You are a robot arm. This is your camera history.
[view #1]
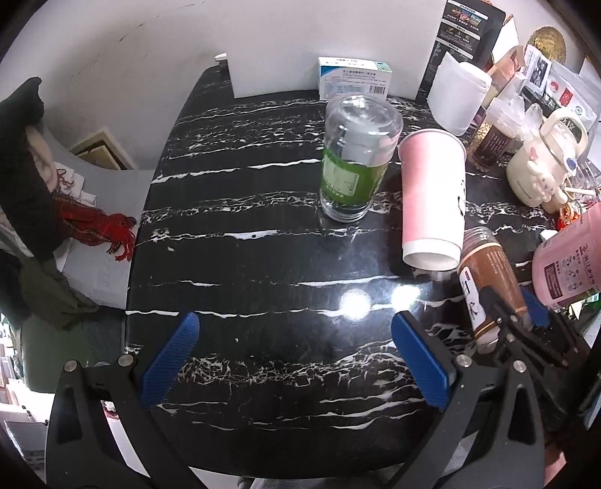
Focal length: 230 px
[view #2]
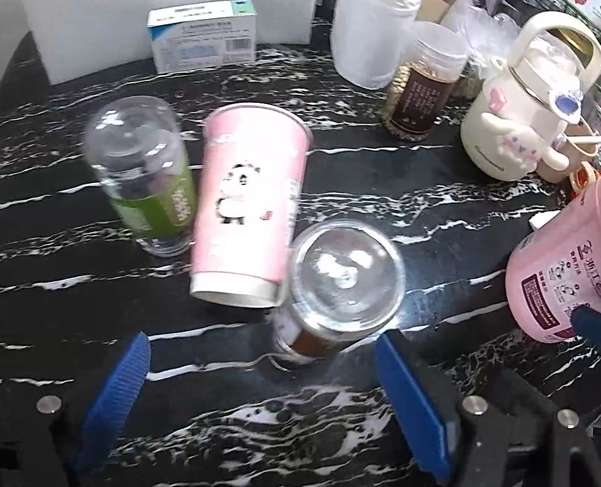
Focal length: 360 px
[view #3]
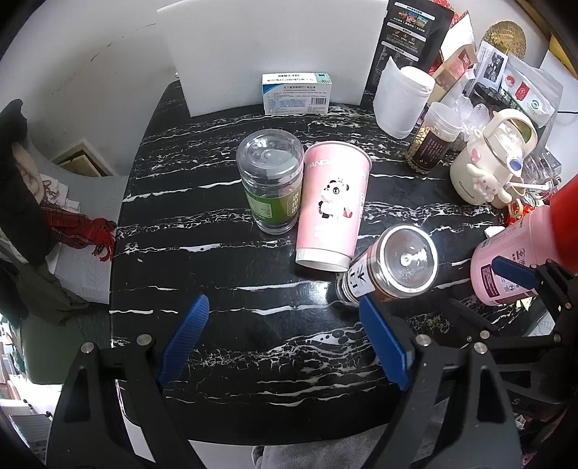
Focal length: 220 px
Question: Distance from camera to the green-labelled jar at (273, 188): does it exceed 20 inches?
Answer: No

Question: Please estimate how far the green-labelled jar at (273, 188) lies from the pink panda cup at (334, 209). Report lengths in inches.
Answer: ~2.8 inches

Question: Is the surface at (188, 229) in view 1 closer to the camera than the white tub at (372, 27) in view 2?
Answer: Yes

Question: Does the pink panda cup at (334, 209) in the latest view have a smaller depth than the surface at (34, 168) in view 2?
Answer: Yes

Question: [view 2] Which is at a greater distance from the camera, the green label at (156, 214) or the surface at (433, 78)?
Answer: The surface at (433, 78)

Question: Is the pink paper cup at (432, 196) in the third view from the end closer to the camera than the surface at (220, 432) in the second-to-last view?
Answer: Yes

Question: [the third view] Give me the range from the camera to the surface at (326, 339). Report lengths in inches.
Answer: ~9.3 inches

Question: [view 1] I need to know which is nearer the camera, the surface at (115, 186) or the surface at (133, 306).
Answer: The surface at (133, 306)

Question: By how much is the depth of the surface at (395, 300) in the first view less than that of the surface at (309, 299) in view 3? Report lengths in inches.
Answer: 1.6 inches

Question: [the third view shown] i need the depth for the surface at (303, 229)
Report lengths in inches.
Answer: ~9.1 inches

